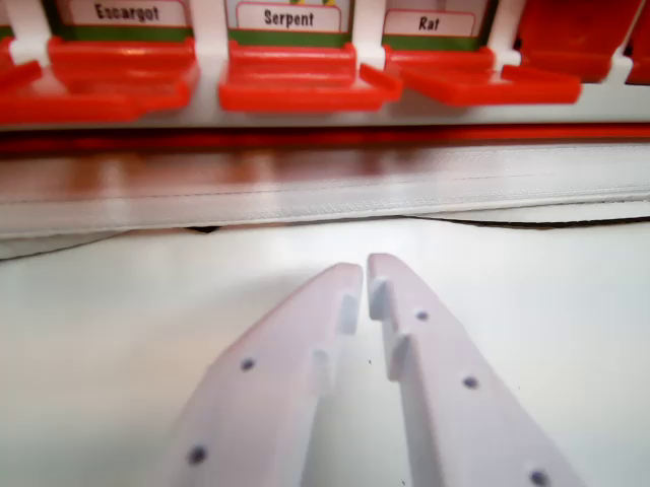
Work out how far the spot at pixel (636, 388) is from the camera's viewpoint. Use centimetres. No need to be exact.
11 cm
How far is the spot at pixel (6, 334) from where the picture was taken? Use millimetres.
86 mm
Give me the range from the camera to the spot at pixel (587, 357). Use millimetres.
111 mm
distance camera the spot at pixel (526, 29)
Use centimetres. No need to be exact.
8 cm
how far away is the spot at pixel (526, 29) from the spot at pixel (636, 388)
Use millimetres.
117 mm
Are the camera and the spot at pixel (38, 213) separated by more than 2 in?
Yep
